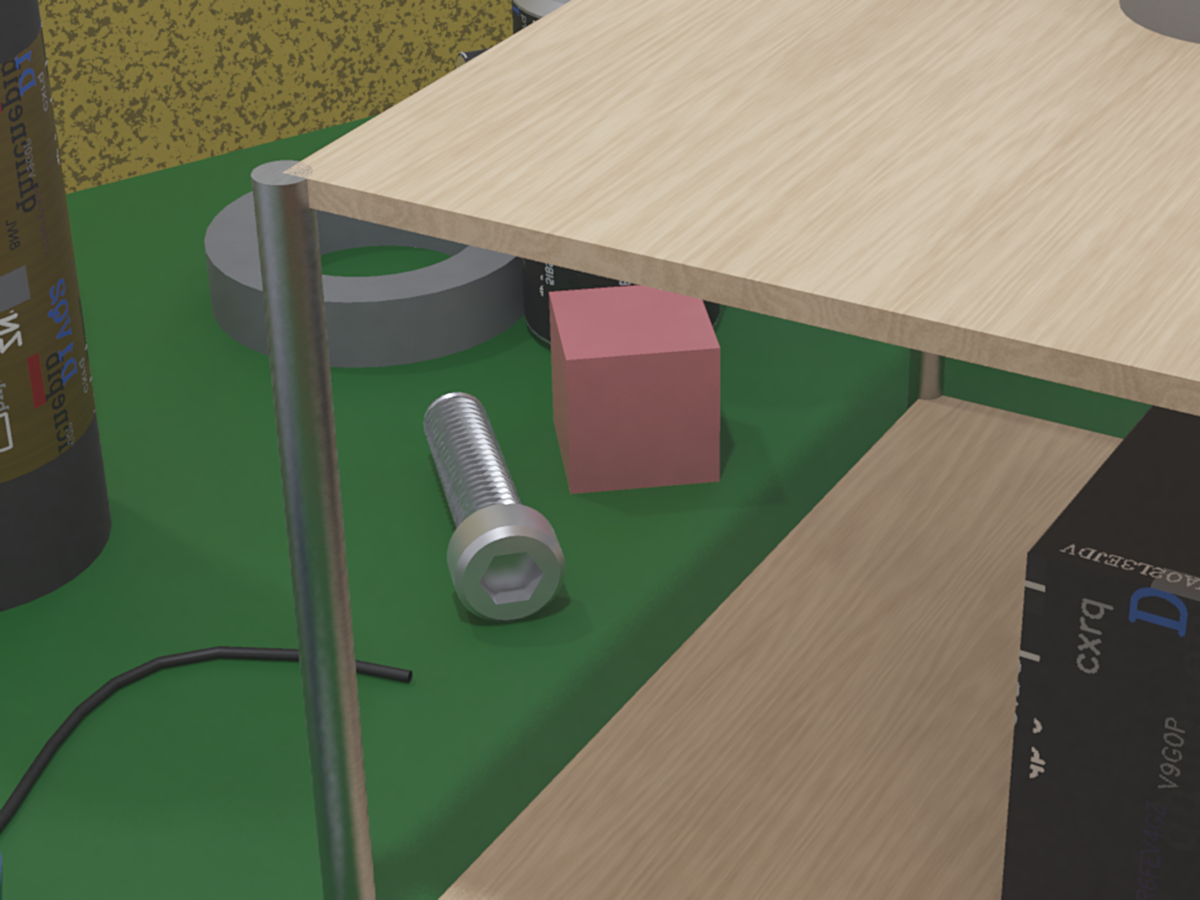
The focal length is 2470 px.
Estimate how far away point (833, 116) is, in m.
0.469
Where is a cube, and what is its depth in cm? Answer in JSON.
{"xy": [634, 388], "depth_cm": 72.7}
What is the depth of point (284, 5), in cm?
130.8
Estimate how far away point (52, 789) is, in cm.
62.1
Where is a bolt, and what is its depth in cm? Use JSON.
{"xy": [490, 518], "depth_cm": 67.2}
